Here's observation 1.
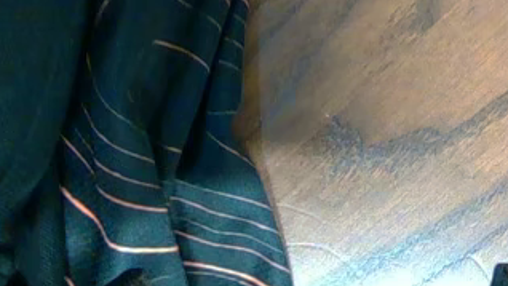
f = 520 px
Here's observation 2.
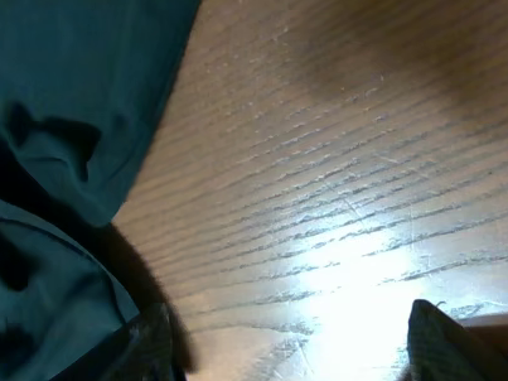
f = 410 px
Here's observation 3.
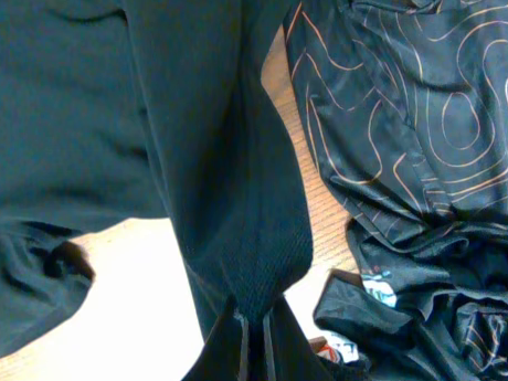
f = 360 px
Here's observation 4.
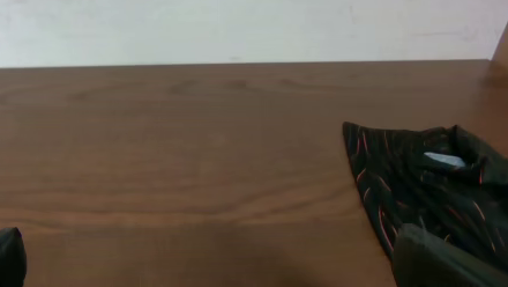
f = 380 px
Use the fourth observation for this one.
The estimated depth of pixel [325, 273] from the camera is 299 mm.
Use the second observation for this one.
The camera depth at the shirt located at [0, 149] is 229 mm.
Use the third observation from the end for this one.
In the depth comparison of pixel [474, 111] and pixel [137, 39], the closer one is pixel [474, 111].
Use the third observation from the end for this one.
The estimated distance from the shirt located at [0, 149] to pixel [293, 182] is 165 mm.
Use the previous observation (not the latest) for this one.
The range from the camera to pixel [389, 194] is 276 mm.
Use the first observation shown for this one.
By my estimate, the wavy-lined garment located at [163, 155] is 175 mm from the camera.
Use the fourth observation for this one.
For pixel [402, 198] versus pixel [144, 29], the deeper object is pixel [144, 29].
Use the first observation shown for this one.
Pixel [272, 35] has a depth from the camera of 177 mm.
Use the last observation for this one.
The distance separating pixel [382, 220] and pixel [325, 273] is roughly 78 mm.
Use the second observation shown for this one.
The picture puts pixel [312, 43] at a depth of 151 mm.
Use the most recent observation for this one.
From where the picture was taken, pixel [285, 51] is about 616 mm away.
